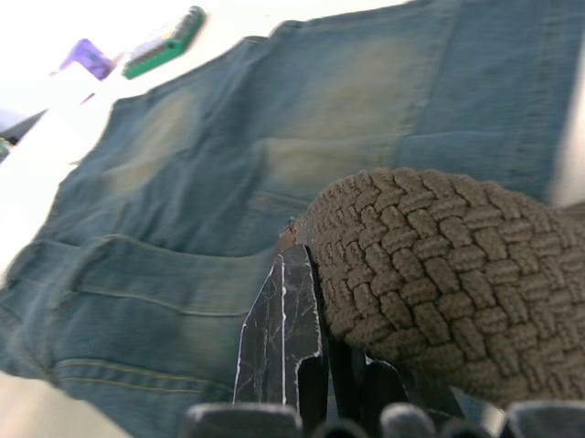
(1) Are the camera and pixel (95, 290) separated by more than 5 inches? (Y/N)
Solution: Y
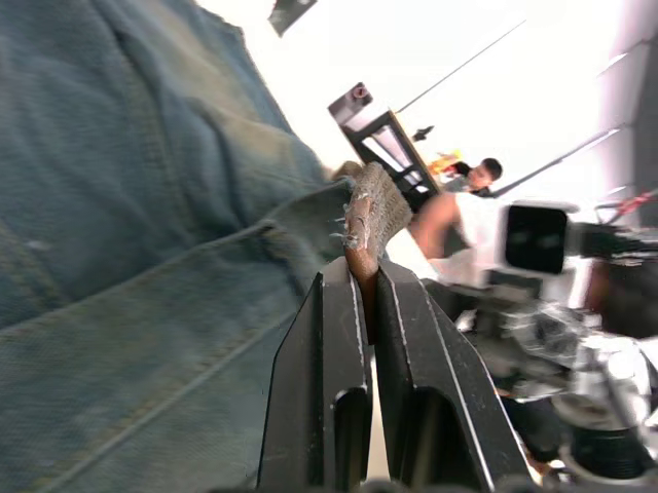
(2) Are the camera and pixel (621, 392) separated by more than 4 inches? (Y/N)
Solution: Y
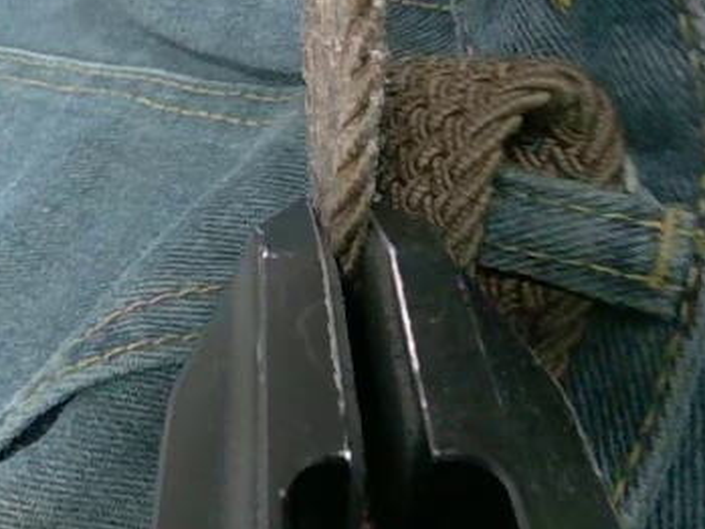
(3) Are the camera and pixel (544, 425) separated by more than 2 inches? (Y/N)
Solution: Y
